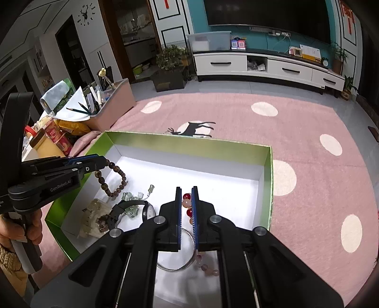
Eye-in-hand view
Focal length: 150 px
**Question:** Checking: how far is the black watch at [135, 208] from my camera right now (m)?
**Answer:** The black watch at [135, 208] sits about 0.195 m away.

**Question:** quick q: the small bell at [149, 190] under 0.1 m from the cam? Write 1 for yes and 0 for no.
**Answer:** 0

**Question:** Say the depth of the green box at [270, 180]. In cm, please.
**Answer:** Approximately 12.3 cm.

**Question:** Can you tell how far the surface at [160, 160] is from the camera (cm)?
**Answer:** Around 24.4 cm.

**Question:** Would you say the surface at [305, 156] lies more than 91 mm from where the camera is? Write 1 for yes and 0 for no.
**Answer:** 1

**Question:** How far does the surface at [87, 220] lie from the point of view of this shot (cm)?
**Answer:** The surface at [87, 220] sits about 16.9 cm away.

